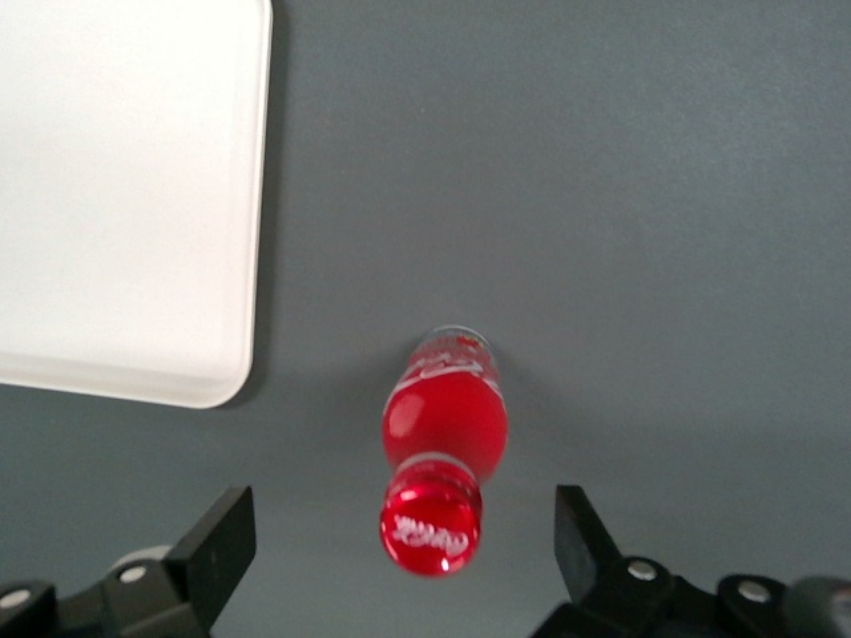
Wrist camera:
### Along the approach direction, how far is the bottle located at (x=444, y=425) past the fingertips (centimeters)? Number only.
3.5

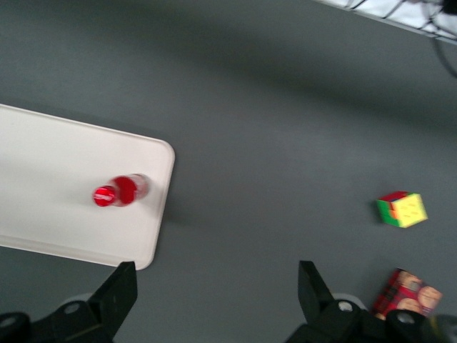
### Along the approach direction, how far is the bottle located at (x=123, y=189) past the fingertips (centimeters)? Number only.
26.1

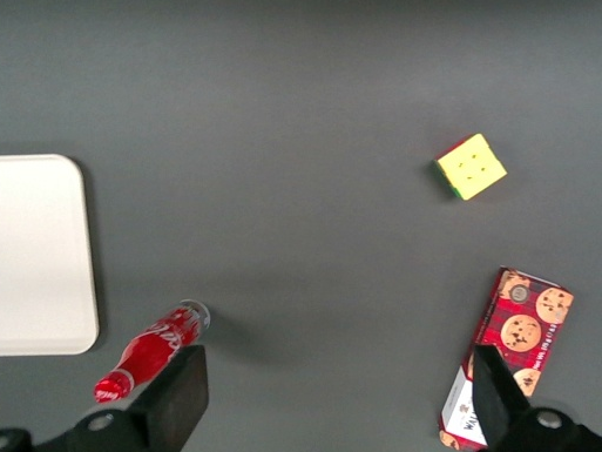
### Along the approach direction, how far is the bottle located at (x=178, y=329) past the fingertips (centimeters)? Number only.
36.1

